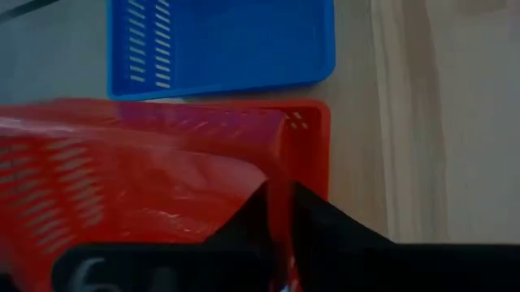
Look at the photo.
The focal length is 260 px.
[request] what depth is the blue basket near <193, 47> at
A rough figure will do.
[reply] 37 centimeters.
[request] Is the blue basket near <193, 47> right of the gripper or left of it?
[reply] Left.
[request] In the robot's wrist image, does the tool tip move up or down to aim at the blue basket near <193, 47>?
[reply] Up.
